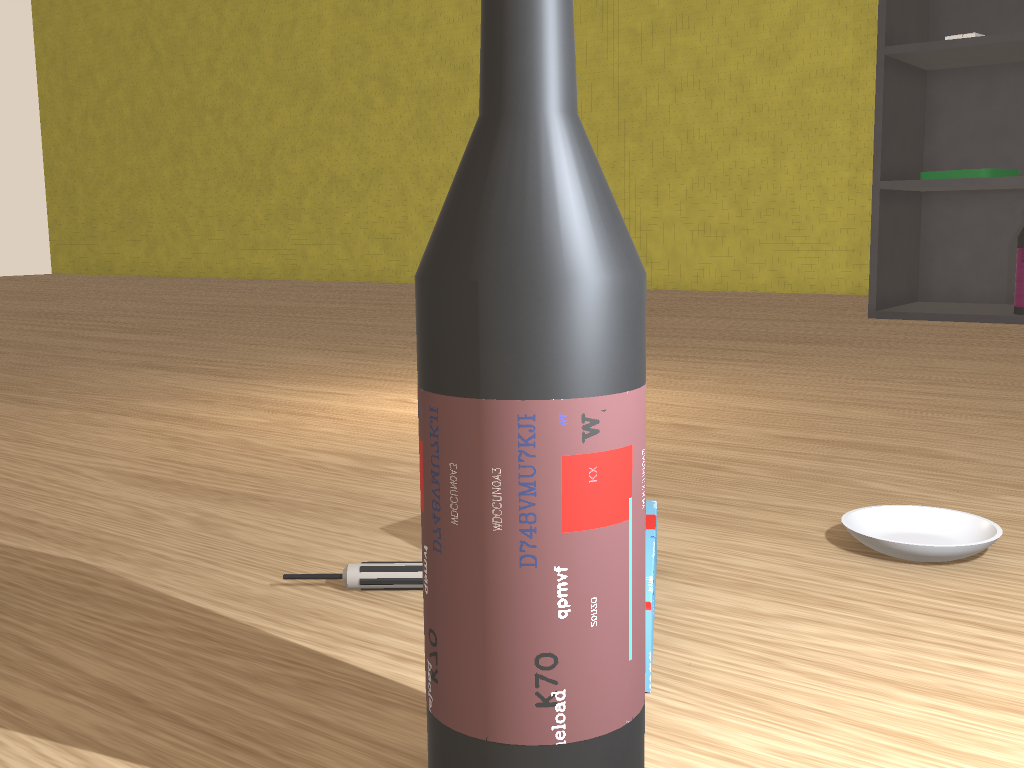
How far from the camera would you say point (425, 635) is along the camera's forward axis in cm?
36.6

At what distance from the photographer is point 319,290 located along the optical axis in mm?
3518

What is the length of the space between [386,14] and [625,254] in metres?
3.71

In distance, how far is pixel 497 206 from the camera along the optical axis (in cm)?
32.7

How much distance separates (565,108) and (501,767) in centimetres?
20.9

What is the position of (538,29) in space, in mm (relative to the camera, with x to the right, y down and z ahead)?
(8, -109, 331)

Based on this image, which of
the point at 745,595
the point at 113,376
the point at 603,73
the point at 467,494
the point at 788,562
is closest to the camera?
the point at 467,494

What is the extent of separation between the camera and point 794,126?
2985 millimetres

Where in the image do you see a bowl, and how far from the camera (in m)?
(921, 532), 0.689 m

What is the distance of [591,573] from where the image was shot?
33.6cm

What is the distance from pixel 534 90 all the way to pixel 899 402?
3.203 ft

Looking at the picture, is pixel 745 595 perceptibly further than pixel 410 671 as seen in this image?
Yes

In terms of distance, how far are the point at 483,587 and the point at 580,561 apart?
1.23 inches

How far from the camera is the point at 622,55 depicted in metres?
3.27

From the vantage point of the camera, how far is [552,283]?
1.048 ft

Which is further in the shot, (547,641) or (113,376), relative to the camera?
(113,376)

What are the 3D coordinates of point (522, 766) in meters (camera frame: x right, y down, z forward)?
(0.003, 0.121, 0.342)

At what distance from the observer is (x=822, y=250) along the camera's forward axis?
2983 millimetres
